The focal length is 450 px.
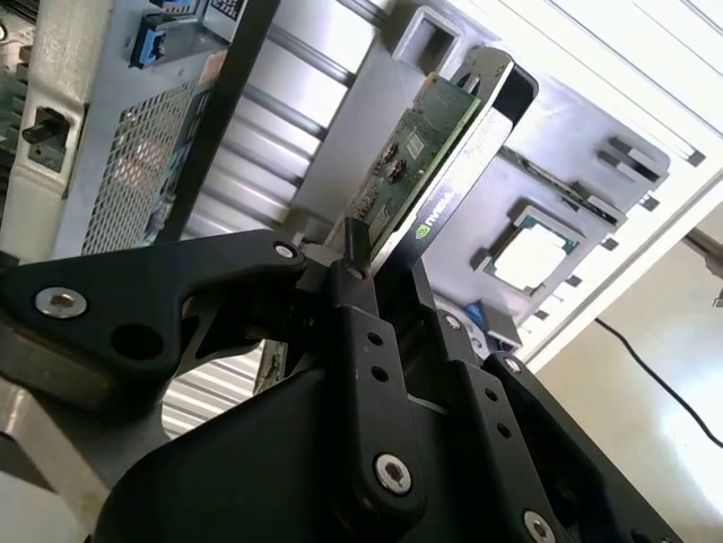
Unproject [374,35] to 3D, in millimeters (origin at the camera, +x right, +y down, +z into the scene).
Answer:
(9, -144, 273)

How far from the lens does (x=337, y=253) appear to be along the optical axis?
132 mm

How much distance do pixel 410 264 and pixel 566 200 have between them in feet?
0.75

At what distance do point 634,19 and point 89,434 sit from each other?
338 millimetres

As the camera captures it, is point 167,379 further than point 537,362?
No

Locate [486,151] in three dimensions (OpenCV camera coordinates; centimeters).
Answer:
(3.5, -3.3, 12.4)

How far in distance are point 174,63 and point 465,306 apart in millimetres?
273

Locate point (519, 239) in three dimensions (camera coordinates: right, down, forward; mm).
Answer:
(115, -23, 322)

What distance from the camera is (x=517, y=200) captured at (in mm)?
322

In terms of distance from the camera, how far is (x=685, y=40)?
0.27m

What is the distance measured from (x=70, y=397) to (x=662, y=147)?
1.198ft

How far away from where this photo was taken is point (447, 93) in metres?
0.13

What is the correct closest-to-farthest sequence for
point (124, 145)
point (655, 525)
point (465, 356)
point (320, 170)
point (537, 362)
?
point (655, 525) → point (465, 356) → point (124, 145) → point (320, 170) → point (537, 362)

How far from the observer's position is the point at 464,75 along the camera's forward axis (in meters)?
0.13

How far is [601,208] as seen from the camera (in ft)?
0.98

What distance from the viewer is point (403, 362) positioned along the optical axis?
12.0cm

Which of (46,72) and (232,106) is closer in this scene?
(46,72)

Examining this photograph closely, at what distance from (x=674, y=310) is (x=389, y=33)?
1519 millimetres

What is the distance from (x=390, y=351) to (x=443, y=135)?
0.222 ft

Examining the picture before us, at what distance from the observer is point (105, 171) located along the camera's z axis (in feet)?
0.57

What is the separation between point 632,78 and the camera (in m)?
0.28

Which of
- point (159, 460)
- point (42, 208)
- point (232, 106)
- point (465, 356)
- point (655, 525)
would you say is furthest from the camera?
point (232, 106)

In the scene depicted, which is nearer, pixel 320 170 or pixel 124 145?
pixel 124 145
